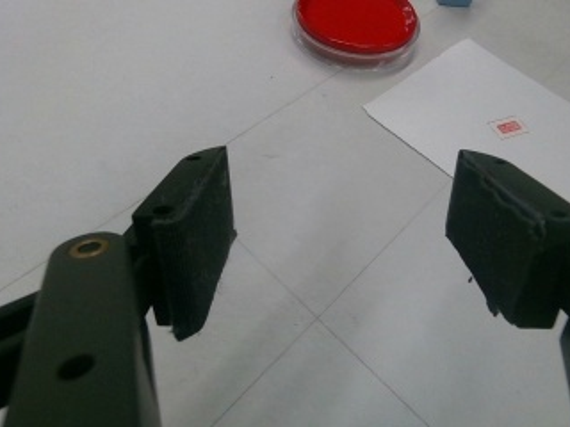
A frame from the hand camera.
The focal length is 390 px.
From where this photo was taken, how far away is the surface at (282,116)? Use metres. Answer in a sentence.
From the viewpoint of this photo, the surface at (282,116) is 0.207 metres away.
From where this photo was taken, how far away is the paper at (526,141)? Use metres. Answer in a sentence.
From the viewpoint of this photo, the paper at (526,141) is 0.203 metres away.
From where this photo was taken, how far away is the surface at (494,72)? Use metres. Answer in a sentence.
From the viewpoint of this photo, the surface at (494,72) is 0.233 metres away.
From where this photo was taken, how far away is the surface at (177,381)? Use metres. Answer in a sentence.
From the viewpoint of this photo, the surface at (177,381) is 0.139 metres away.
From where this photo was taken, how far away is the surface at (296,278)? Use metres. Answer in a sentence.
From the viewpoint of this photo, the surface at (296,278) is 0.160 metres away.
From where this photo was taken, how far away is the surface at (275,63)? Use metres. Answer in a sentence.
From the viewpoint of this photo, the surface at (275,63) is 0.230 metres away.
